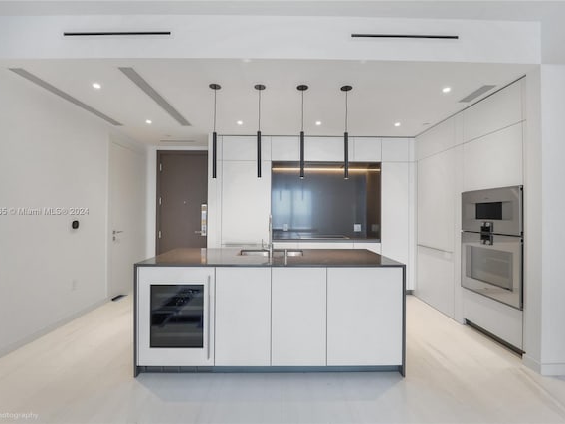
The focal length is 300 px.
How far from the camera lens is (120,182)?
15.4 ft

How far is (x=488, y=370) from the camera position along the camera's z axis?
2535 millimetres

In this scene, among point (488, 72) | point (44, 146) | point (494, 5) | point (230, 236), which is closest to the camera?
point (494, 5)

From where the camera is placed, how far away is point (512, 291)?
2.75 metres

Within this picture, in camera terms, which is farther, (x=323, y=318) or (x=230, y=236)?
(x=230, y=236)

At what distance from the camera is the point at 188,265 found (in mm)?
2387

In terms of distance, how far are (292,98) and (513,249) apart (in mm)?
2541

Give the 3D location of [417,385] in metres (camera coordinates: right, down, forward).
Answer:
(1.02, 1.31, 2.29)

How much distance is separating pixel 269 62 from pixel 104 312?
365cm

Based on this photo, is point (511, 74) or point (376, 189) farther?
point (376, 189)

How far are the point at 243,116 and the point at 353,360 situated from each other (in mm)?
2968

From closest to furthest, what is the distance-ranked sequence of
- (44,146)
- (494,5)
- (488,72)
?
(494,5), (488,72), (44,146)

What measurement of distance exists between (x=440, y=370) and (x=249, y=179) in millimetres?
3396

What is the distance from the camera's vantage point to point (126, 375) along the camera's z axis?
2.40m

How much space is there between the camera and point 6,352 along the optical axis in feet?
8.82

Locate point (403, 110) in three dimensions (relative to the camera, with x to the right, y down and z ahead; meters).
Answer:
(1.42, -1.19, 3.57)

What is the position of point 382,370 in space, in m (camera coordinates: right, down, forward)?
(0.82, 1.30, 2.49)

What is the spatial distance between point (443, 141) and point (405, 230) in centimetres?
147

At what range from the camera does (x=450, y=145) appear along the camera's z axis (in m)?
3.79

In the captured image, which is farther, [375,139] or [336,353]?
[375,139]

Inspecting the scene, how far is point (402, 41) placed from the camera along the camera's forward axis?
2.35 m

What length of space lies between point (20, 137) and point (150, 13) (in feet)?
5.90

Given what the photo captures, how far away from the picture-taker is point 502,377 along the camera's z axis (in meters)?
2.43
